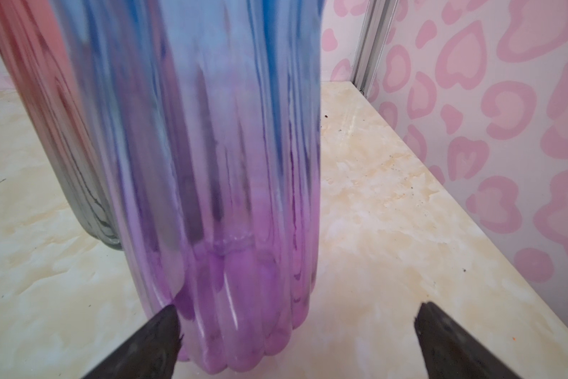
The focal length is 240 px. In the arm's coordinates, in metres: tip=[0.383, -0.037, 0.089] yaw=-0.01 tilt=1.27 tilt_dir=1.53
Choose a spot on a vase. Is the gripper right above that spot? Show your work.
Vase: at (12, 2)
Spot straight below the gripper: (284, 366)
Gap right in the image ≈ -0.114 m
Gap up in the image ≈ 0.078 m
Image right, in the arm's axes = (cos(yaw), sin(yaw)) = (cos(-0.01), sin(-0.01)) = (1.000, -0.010)
Image up, in the arm's axes = (-sin(yaw), cos(yaw)) = (0.010, 1.000)
Move = gap right × image right + gap up × image up = -0.114 × (1.000, -0.010) + 0.078 × (0.010, 1.000) = (-0.113, 0.079) m
Goal = tip + move = (0.383, -0.037) + (-0.113, 0.079) = (0.270, 0.042) m
Distance to move = √((-0.113)² + 0.079²) = 0.138 m
Lined up (within 0.02 m)? 0.138 ≥ 0.02, so no
